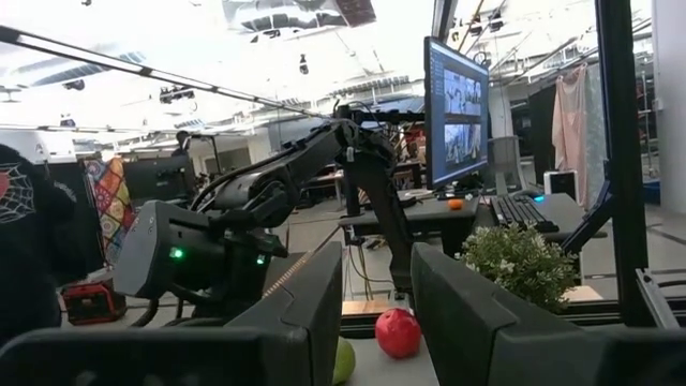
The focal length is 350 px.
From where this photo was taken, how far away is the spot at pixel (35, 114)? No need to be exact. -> 4.24 m
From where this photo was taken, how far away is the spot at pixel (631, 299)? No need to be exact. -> 0.57 m
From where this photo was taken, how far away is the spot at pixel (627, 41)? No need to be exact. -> 0.53 m
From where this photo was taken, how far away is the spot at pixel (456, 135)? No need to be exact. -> 1.10 m
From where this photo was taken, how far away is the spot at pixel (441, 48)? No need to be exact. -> 0.97 m
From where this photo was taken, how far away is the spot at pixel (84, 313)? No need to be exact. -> 3.17 m
